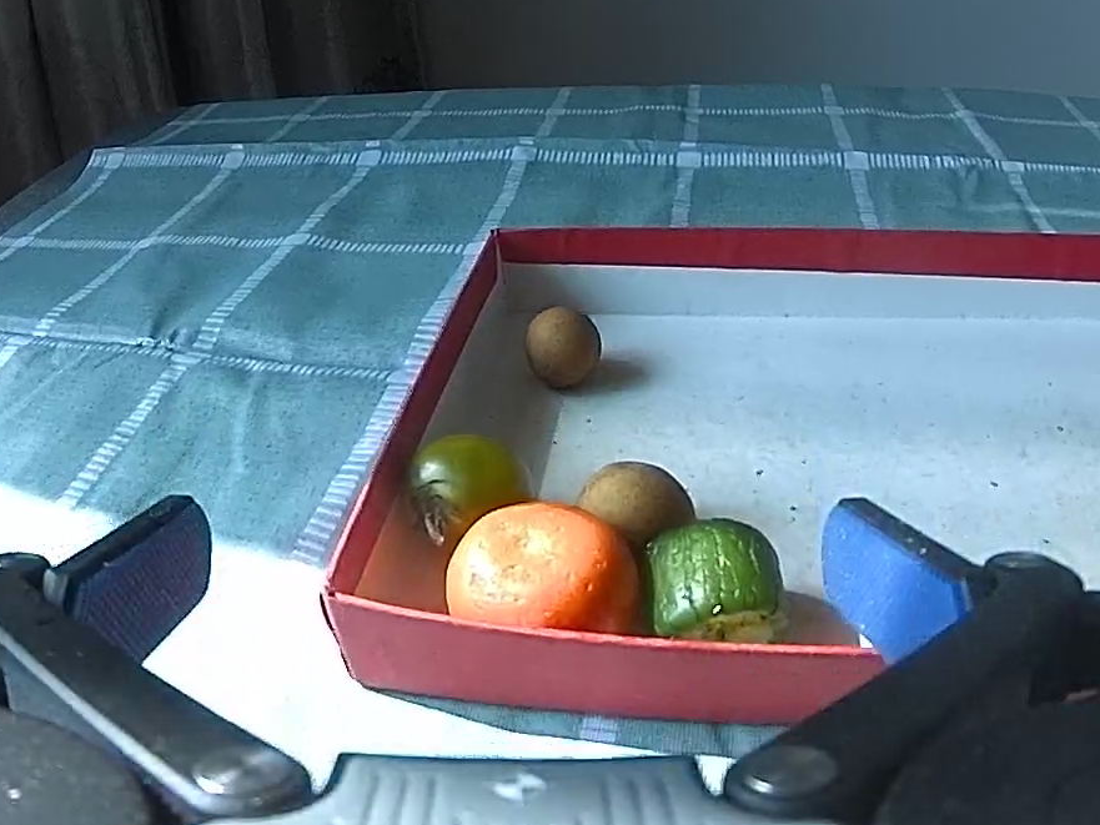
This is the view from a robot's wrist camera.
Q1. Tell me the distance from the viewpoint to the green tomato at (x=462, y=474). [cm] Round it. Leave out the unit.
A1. 23

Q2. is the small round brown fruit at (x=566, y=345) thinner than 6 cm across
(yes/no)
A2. Yes

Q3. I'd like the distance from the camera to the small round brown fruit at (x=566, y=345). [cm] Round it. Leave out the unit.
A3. 31

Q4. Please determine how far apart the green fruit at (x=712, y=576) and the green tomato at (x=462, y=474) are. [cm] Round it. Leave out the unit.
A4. 7

